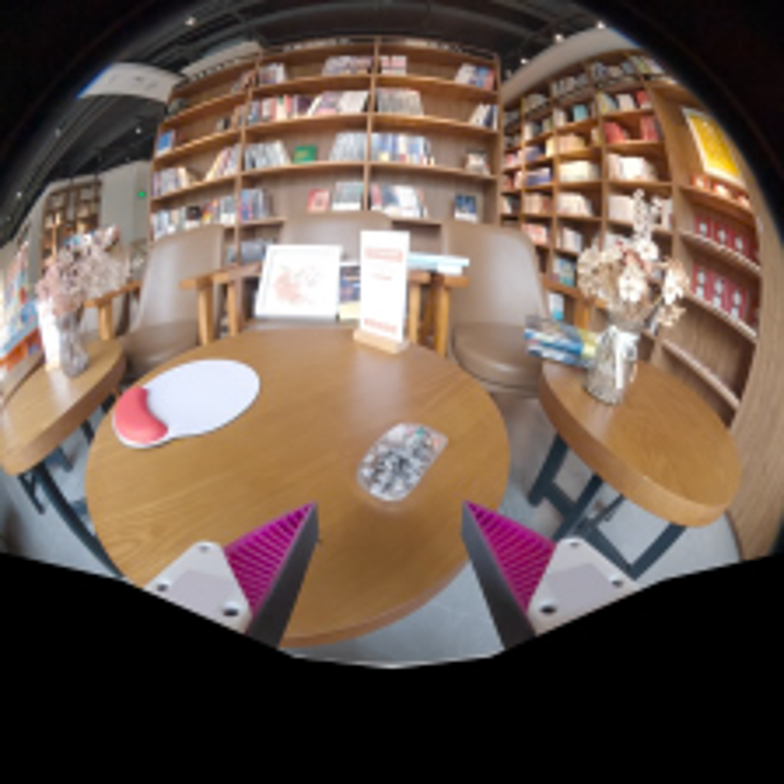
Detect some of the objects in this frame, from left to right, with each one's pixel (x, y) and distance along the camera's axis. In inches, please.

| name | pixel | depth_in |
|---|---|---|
| brown leather chair | [166, 323] | 40.5 |
| white mouse pad | [197, 397] | 15.5 |
| white framed picture | [299, 281] | 41.1 |
| book | [306, 152] | 63.6 |
| book | [320, 197] | 73.8 |
| book | [344, 194] | 66.1 |
| white sign stand | [383, 253] | 20.1 |
| book | [418, 260] | 32.3 |
| book | [467, 208] | 72.4 |
| brown leather chair | [505, 285] | 44.7 |
| book | [551, 334] | 24.1 |
| glass vase | [614, 369] | 16.8 |

